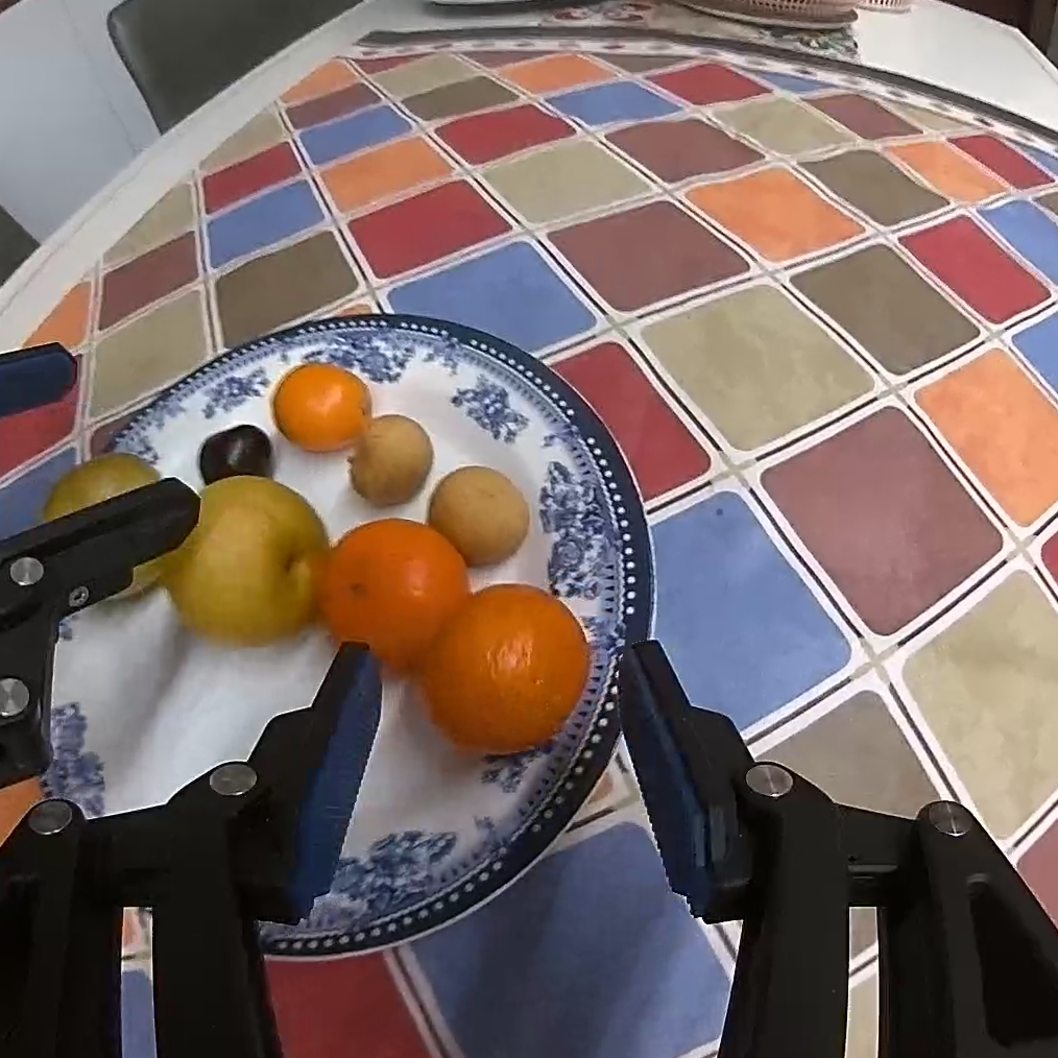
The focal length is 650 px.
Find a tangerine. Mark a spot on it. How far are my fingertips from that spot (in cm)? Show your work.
Where the fingertips would meet: pixel (504, 662), depth ≈ 12.9 cm
Tangerine: pixel (323, 409), depth ≈ 20.4 cm
Forward = object depth − fingertip depth = 20.4 − 12.9 = 7.5 cm
Right of the fingertips ≈ -5.8 cm
Down from the fingertips ≈ -6.1 cm
Straight-line distance = √(forward² + right² + down²) = √(7.5² + (-5.8)² + (-6.1)²) = 11.3 cm
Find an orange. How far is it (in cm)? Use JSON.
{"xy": [503, 672], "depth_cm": 13.0}
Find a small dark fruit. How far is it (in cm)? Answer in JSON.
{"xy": [237, 451], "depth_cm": 20.2}
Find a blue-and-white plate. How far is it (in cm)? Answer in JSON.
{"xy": [155, 705], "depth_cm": 17.6}
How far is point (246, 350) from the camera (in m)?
0.243
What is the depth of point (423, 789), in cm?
15.1
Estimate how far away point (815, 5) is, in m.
0.391
